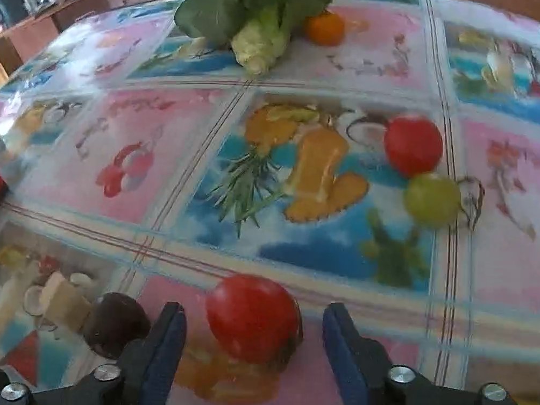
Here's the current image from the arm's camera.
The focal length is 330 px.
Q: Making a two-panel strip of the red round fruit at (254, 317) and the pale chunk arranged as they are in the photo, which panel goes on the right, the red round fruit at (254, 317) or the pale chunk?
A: the red round fruit
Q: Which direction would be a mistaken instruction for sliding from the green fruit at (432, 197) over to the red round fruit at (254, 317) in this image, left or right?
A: right
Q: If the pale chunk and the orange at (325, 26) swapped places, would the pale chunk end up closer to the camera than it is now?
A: no
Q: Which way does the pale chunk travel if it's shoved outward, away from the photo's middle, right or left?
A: left
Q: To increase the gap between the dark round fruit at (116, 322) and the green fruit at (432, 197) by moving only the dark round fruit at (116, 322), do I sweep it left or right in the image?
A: left
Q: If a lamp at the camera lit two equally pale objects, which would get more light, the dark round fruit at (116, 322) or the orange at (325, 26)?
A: the dark round fruit
